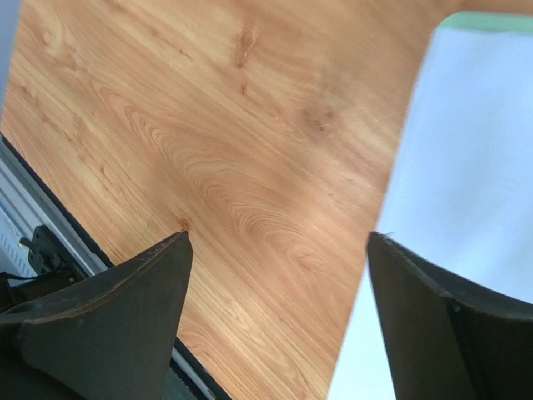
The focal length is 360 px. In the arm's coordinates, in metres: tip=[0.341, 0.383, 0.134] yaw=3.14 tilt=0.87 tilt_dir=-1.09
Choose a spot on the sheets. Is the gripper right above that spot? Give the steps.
Sheets: pixel (529, 192)
Where the gripper would land: (360, 202)
Gap right in the picture: about 0.098 m
Gap up in the picture: about 0.012 m
Picture right, in the arm's axes = (cos(yaw), sin(yaw)) = (cos(3.14), sin(3.14)) = (-1.000, 0.002)
Picture up, in the arm's axes = (-sin(yaw), cos(yaw)) = (-0.002, -1.000)
Move = gap right * picture right + gap up * picture up = 0.098 * (-1.000, 0.002) + 0.012 * (-0.002, -1.000) = (-0.098, -0.012) m
Target = tip + move = (0.341, 0.383) + (-0.098, -0.012) = (0.243, 0.371) m
Distance to move = sqrt((-0.098)^2 + (-0.012)^2) = 0.099 m
Lined up (within 0.02 m)? 0.099 >= 0.02, so no
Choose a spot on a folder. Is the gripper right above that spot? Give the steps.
Folder: pixel (504, 22)
Where the gripper would land: (360, 202)
Gap right in the picture: about 0.080 m
Gap up in the picture: about 0.104 m
Picture right, in the arm's axes = (cos(yaw), sin(yaw)) = (cos(3.14), sin(3.14)) = (-1.000, 0.002)
Picture up, in the arm's axes = (-sin(yaw), cos(yaw)) = (-0.002, -1.000)
Move = gap right * picture right + gap up * picture up = 0.080 * (-1.000, 0.002) + 0.104 * (-0.002, -1.000) = (-0.080, -0.104) m
Target = tip + move = (0.341, 0.383) + (-0.080, -0.104) = (0.261, 0.279) m
Distance to move = sqrt((-0.080)^2 + (-0.104)^2) = 0.131 m
Lined up (within 0.02 m)? 0.131 >= 0.02, so no
